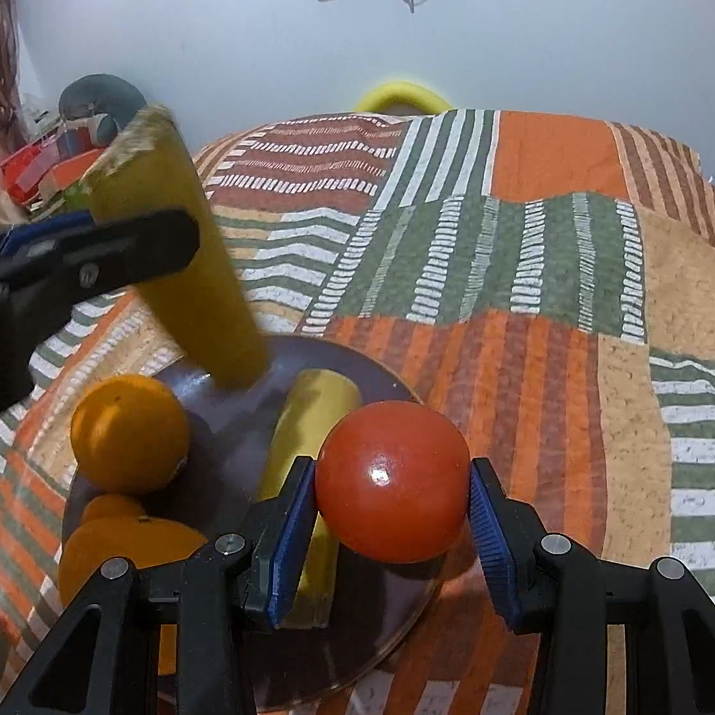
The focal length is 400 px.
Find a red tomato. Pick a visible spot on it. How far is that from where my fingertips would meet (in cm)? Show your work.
Where the fingertips would meet: at (392, 481), depth: about 12.9 cm
Red tomato: at (391, 475), depth: about 9.8 cm
Forward = object depth - fingertip depth = 9.8 - 12.9 = -3.1 cm
Right of the fingertips: about 0.0 cm
Down from the fingertips: about -1.0 cm
Straight-line distance = sqrt(forward^2 + right^2 + down^2) = sqrt((-3.1)^2 + 0.0^2 + (-1.0)^2) = 3.3 cm
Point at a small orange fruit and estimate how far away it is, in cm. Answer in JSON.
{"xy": [130, 427], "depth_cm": 14.8}
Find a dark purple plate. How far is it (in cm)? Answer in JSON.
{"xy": [295, 667], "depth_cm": 10.9}
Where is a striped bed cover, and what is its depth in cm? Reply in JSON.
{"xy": [548, 275], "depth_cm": 21.5}
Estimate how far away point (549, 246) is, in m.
0.228
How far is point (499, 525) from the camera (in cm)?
8.3
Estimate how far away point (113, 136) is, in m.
1.010
